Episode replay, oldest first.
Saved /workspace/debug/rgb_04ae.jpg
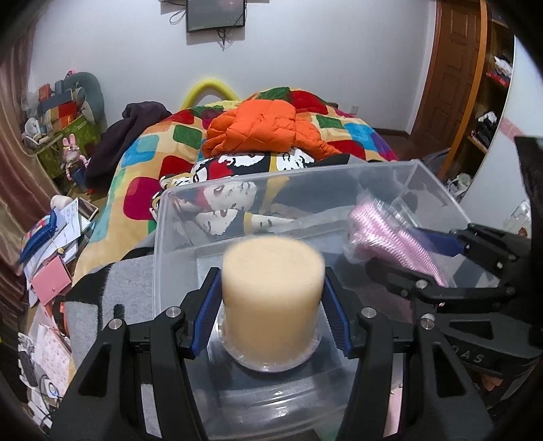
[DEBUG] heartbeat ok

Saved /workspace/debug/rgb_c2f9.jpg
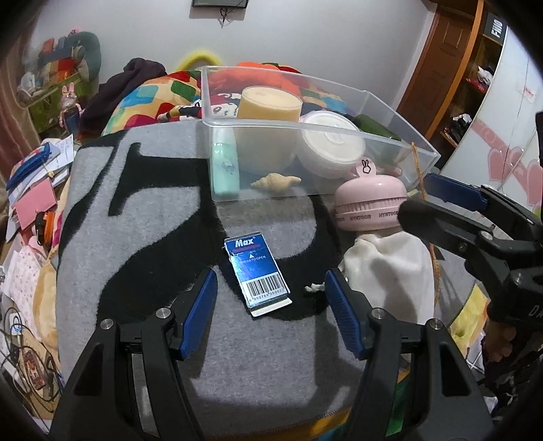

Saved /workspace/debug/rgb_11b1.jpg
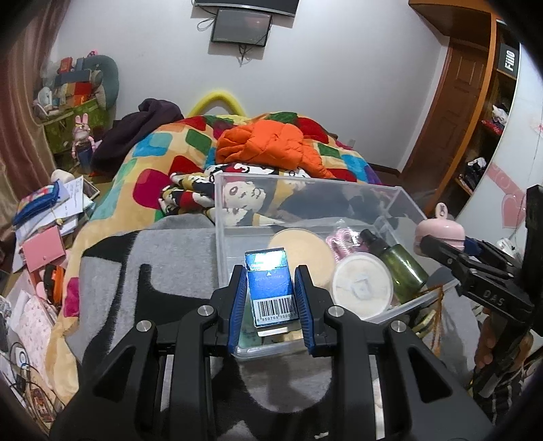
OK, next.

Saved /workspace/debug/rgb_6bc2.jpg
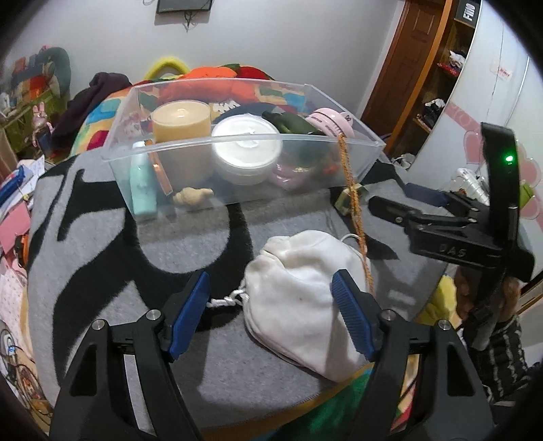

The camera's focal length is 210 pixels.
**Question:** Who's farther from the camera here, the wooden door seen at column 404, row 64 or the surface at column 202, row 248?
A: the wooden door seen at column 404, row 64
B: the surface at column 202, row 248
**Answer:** A

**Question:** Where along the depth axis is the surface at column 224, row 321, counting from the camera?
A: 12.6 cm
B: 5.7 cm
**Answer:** A

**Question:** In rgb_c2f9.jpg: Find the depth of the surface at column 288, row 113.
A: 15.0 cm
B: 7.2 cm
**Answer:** A

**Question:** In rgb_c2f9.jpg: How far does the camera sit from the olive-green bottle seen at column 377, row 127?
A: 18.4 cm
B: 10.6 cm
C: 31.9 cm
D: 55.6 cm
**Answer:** A

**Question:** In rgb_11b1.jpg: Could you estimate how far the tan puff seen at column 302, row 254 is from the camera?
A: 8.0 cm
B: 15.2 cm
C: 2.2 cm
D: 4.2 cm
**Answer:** B

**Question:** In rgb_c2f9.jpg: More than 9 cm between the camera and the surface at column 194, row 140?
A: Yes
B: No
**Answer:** A

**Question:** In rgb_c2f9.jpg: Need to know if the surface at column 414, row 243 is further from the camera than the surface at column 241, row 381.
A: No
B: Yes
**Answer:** B

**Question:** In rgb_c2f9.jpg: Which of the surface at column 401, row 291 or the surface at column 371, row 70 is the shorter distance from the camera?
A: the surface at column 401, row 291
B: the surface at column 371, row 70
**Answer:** A

